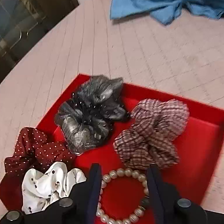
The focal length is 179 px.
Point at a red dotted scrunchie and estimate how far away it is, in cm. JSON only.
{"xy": [36, 151], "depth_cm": 21.1}
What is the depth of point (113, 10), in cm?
40.0
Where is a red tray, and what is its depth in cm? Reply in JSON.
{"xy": [207, 131], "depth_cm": 19.8}
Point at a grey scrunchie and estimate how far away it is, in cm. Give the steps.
Location: (91, 113)
Edges: (65, 140), (123, 84)
Apparent size = sqrt((123 - 65)^2 + (140 - 84)^2) = 81 px
True size: about 9.7 cm
Depth = focal length * true size / apparent size = 179 * 9.7 / 81 = 21.4 cm
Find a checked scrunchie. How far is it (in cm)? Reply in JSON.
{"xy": [152, 133], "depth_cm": 19.0}
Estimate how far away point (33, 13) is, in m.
0.77
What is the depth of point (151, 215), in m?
0.17
